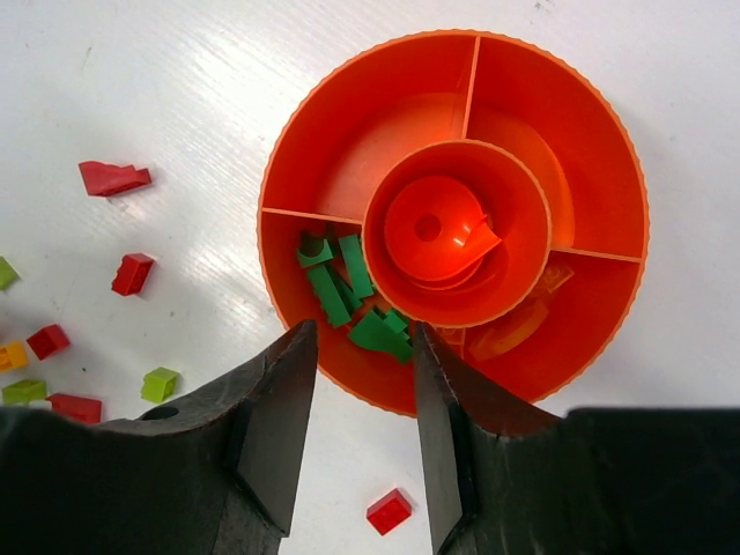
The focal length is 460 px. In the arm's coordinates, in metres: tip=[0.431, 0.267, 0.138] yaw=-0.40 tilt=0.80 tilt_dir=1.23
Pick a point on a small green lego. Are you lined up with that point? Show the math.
Small green lego: pixel (160, 382)
Where the gripper would land if lowered straight down: (382, 296)
Error right in the picture ≈ -0.135 m
Error up in the picture ≈ -0.055 m
Picture right, in the arm's axes = (cos(yaw), sin(yaw)) = (cos(-0.40), sin(-0.40)) = (0.921, -0.389)
Picture up, in the arm's axes = (-sin(yaw), cos(yaw)) = (0.389, 0.921)
Move = error right × picture right + error up × picture up = -0.135 × (0.921, -0.389) + (-0.055) × (0.389, 0.921) = (-0.146, 0.002) m
Goal = tip + move = (0.431, 0.267) + (-0.146, 0.002) = (0.285, 0.269) m
Length of the move = √((-0.146)² + 0.002²) = 0.146 m
Lined up (within 0.02 m)? 0.146 ≥ 0.02, so no
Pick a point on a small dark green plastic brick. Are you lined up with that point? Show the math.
Small dark green plastic brick: pixel (350, 248)
Where the gripper would land if lowered straight down: (382, 296)
Error right in the picture ≈ -0.014 m
Error up in the picture ≈ 0.026 m
Picture right, in the arm's axes = (cos(yaw), sin(yaw)) = (cos(-0.40), sin(-0.40)) = (0.921, -0.389)
Picture up, in the arm's axes = (-sin(yaw), cos(yaw)) = (0.389, 0.921)
Move = error right × picture right + error up × picture up = -0.014 × (0.921, -0.389) + 0.026 × (0.389, 0.921) = (-0.003, 0.029) m
Goal = tip + move = (0.431, 0.267) + (-0.003, 0.029) = (0.428, 0.296) m
Length of the move = √((-0.003)² + 0.029²) = 0.029 m
Lined up (within 0.02 m)? 0.029 ≥ 0.02, so no
